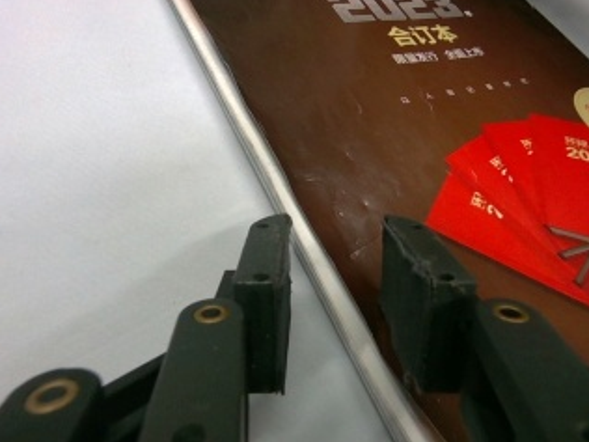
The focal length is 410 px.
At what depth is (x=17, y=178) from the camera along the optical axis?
0.110 meters

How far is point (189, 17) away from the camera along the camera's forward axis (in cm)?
15.6

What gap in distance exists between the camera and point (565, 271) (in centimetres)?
12.9

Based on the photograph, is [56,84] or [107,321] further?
[56,84]

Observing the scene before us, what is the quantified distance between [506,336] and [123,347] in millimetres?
80

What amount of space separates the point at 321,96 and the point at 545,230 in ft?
0.301

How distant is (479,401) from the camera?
0.065 m

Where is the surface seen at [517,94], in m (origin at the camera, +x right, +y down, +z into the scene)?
(0.103, -0.059, 0.184)

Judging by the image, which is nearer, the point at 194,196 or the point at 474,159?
the point at 194,196

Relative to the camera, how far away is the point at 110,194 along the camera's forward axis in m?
0.113

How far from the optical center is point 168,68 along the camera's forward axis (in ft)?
0.426

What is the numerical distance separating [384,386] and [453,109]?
123 millimetres

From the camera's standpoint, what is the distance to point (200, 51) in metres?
0.139

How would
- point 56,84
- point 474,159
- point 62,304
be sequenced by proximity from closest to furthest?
point 62,304 < point 56,84 < point 474,159

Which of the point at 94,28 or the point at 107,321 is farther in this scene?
the point at 94,28

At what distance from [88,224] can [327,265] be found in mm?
64

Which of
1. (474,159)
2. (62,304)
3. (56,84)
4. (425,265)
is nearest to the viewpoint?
(425,265)

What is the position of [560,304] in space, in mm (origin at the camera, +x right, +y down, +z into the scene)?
(80, 25, 120)

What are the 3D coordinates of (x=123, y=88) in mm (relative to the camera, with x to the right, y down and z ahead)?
(-50, -39, 120)

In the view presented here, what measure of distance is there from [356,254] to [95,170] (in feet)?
0.253

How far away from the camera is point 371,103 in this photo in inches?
6.06

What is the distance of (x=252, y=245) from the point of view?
3.21 inches

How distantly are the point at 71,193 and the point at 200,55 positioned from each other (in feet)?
0.208
